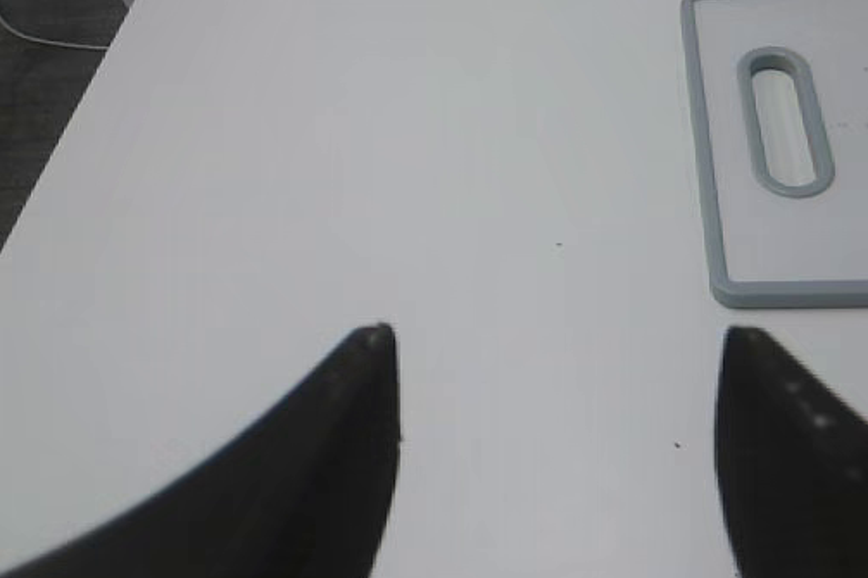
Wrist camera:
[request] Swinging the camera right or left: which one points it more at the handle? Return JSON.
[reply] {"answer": "right"}
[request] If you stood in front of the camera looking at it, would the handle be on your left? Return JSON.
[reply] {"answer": "yes"}
